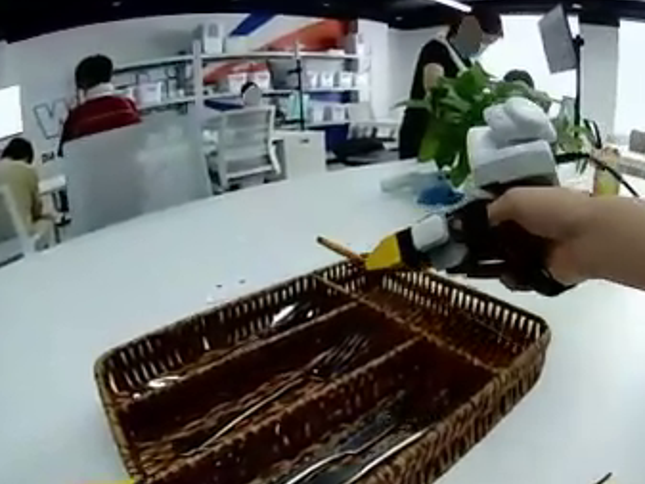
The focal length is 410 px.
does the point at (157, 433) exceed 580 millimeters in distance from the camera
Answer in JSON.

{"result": false}

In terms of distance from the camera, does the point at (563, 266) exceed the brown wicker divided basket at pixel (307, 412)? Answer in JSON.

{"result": false}

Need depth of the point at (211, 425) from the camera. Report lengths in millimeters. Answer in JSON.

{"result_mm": 295}

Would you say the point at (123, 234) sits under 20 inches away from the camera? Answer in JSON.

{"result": false}

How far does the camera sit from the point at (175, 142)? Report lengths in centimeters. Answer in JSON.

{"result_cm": 116.0}

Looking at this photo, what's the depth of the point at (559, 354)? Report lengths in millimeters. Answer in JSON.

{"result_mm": 347}

